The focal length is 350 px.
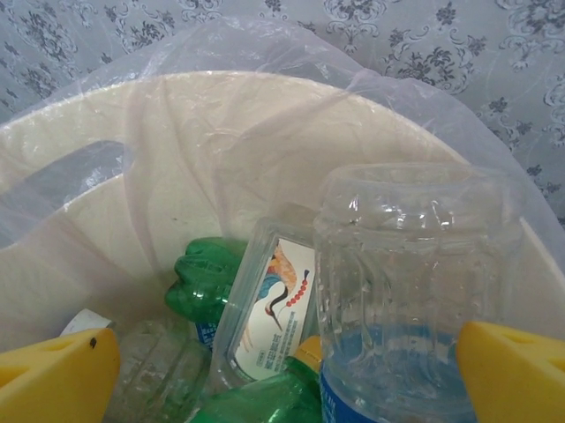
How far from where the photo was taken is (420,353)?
124 mm

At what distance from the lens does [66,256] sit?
0.695 ft

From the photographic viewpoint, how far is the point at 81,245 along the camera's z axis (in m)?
0.216

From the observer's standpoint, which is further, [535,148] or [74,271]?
[535,148]

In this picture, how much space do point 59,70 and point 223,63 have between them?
0.979 feet

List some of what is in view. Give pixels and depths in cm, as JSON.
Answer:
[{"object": "bin", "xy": [177, 167], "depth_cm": 21.4}]

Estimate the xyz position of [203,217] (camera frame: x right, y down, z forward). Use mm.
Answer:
(-60, 4, 260)

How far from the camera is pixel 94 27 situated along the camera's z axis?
0.302m

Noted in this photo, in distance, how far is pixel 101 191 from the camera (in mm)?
204

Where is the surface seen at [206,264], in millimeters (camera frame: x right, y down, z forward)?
(-59, 40, 261)

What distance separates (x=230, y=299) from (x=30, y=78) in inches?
14.73

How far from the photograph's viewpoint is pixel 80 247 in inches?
8.53

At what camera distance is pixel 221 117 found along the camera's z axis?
18.5 centimetres

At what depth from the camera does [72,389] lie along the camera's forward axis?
76mm

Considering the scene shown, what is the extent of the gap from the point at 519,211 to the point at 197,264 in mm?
210

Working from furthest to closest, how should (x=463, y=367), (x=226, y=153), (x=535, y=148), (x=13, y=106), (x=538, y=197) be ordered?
(x=13, y=106) > (x=535, y=148) > (x=226, y=153) > (x=538, y=197) > (x=463, y=367)

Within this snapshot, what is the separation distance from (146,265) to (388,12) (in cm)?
25.4

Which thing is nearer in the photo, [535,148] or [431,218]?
[431,218]
